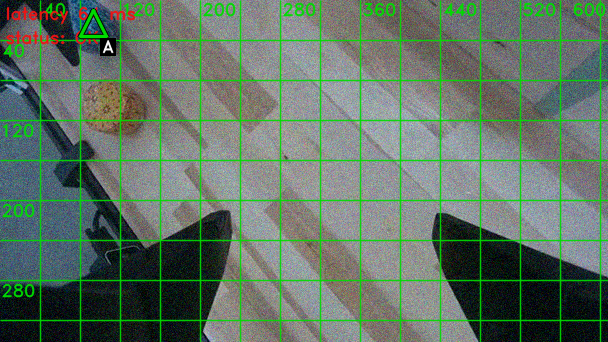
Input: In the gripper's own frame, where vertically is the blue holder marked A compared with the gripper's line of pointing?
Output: Go 95 mm up.
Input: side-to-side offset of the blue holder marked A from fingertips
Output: About 266 mm left.
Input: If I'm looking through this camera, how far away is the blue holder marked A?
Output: The camera is 368 mm from the blue holder marked A.
